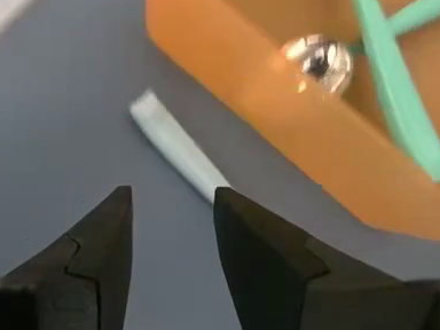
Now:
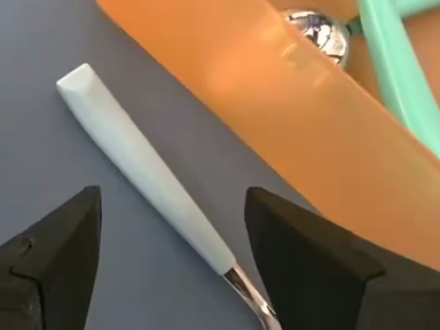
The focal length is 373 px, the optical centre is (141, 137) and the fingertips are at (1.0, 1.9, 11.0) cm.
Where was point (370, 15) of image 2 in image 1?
[369, 38]
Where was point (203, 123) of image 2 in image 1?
[238, 130]
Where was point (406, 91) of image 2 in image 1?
[397, 100]
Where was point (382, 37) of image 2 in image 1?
[378, 56]
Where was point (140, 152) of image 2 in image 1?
[193, 158]
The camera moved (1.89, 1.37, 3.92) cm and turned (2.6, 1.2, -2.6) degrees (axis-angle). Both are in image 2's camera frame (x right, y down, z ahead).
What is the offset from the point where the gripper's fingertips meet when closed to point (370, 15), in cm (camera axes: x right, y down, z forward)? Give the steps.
Same point in image 1: (369, 38)
Lens distortion: small
Without the rotation = (369, 38) rotated by (-2.6, -1.2, 2.6) degrees = (360, 67)
Disparity in y = 67 − 15 = 52 px
Pixels from centre = 67 − 137 = -70 px
Depth = (focal length × move down − pixels from centre × move ahead) ÷ disparity = (373 × 1.37 − (-70) × 3.92) ÷ 52 = (511.01 − (-274.4)) ÷ 52 = 785.41 ÷ 52 = 15.1 cm
Right of the camera = (x − centre x) × depth ÷ focal length = (370 − 141) × 15.1 ÷ 373 = 9.3 cm
Down from the camera = (y − centre y) × depth ÷ focal length = (15 − 137) × 15.1 ÷ 373 = -4.9 cm
From the fingertips = (right, down, depth) − fingertips = (9.3, -4.9, 15.1) − (1.0, 1.9, 11.0) = (8.3, -6.8, 4.1) cm
Would the fingertips close on that exact spot? no
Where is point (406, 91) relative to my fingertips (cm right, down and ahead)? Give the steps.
Same point in image 1: (397, 100)
Lens distortion: small
Without the rotation = (397, 100) rotated by (-2.6, -1.2, 2.6) degrees = (386, 129)
Disparity in y = 129 − 91 = 38 px
Pixels from centre = 129 − 137 = -8 px
Depth = (focal length × move down − pixels from centre × move ahead) ÷ disparity = (373 × 1.37 − (-8) × 3.92) ÷ 38 = (511.01 − (-31.36)) ÷ 38 = 542.37 ÷ 38 = 14.3 cm
Right of the camera = (x − centre x) × depth ÷ focal length = (406 − 141) × 14.3 ÷ 373 = 10.2 cm
Down from the camera = (y − centre y) × depth ÷ focal length = (91 − 137) × 14.3 ÷ 373 = -1.8 cm
From the fingertips = (right, down, depth) − fingertips = (10.2, -1.8, 14.3) − (1.0, 1.9, 11.0) = (9.2, -3.7, 3.3) cm
Would the fingertips close on that exact spot? no
